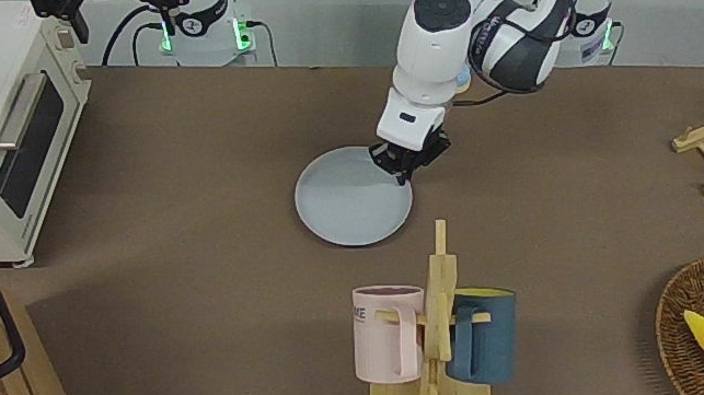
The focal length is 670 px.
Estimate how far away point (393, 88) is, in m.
0.90
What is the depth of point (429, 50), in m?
0.81
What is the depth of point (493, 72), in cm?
87.4
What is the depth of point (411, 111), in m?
0.89
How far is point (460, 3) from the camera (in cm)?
80.0
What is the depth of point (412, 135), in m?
0.88
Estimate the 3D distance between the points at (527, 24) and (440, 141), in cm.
25.2
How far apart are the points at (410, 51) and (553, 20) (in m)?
0.18
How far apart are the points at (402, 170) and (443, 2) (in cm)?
31.4
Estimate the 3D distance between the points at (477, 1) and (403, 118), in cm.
17.7
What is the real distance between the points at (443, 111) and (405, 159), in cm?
13.6
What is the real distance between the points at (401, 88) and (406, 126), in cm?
5.1
